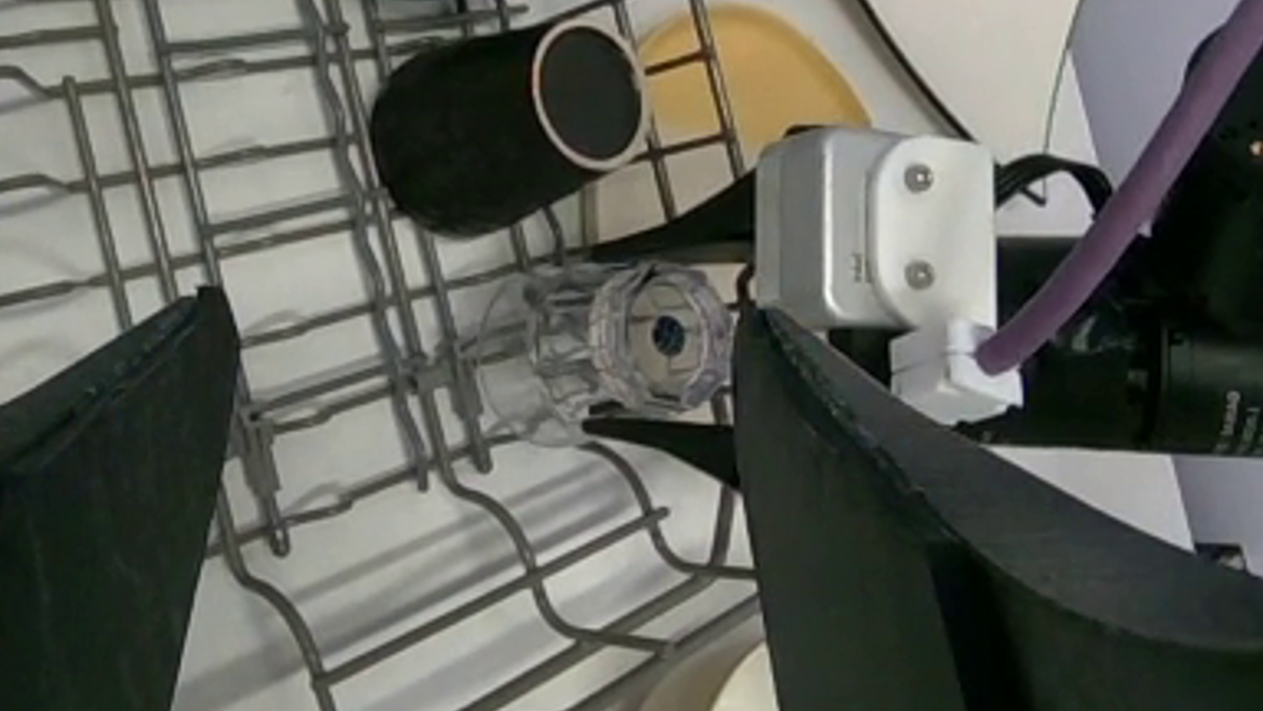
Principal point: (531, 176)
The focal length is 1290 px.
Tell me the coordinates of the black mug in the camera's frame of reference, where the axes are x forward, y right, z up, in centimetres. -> (40.0, -0.9, 1.4)
